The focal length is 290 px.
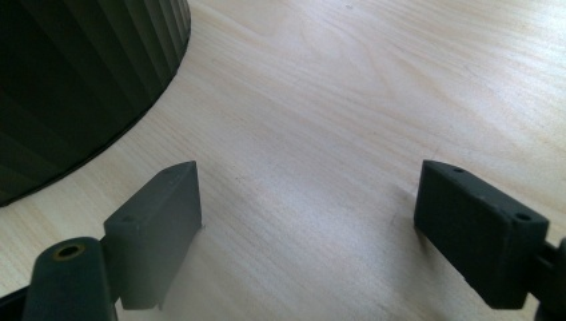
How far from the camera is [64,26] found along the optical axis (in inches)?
3.29

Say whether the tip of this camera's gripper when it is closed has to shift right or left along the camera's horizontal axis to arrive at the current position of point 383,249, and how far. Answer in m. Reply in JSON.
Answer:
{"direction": "right", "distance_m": 0.027}

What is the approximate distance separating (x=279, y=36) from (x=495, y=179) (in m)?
0.119

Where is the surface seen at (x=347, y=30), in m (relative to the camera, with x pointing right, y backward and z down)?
(0.035, -0.154, -0.069)

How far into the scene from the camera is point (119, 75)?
108mm

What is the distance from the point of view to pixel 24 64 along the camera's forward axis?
0.081m

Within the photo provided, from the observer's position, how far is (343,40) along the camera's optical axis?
15.1 centimetres

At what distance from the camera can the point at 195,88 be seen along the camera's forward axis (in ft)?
0.449

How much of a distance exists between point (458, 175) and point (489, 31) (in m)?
0.122

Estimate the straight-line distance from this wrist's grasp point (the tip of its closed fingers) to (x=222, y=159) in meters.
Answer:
0.035

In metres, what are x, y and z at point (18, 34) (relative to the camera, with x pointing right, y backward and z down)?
(-0.070, -0.076, -0.033)

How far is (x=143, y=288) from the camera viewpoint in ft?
0.199

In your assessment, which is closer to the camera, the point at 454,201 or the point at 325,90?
the point at 454,201

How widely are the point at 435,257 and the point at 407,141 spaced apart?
4.7cm

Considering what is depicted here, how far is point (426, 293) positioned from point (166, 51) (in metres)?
0.139

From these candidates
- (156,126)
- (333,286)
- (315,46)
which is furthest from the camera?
(315,46)

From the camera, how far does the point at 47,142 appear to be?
10.1 cm

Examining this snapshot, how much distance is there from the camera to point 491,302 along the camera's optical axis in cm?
6.4

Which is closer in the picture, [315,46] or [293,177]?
[293,177]

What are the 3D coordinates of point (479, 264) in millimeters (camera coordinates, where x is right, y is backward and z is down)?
(46, -67, 24)

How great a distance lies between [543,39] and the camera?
149 millimetres

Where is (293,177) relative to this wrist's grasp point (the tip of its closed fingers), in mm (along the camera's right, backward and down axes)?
(-5, -2, 0)

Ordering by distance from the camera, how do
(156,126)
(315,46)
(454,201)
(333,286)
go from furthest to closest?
1. (315,46)
2. (156,126)
3. (333,286)
4. (454,201)

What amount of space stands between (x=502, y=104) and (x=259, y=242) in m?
0.123

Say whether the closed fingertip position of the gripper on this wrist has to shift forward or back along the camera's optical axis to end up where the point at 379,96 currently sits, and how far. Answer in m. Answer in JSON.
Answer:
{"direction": "forward", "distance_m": 0.020}

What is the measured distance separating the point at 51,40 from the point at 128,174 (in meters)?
0.053
